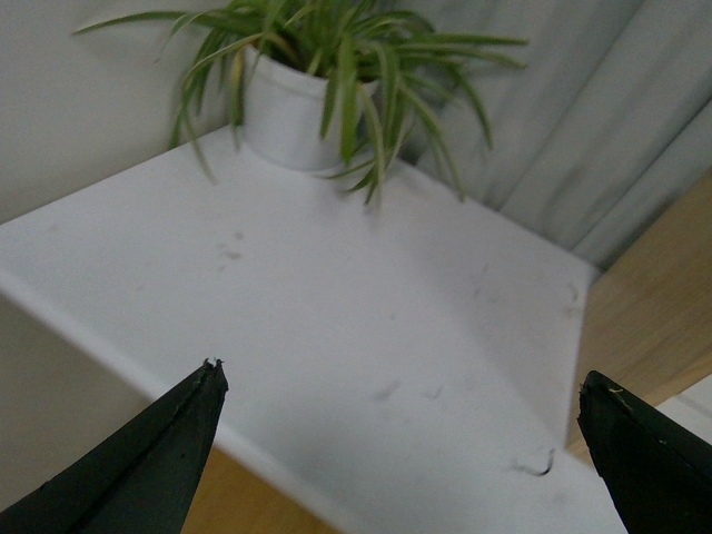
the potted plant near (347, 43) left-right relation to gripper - left
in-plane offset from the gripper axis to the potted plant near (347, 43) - left: 16 mm, up: 47 mm
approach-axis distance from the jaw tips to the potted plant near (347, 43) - 432 mm
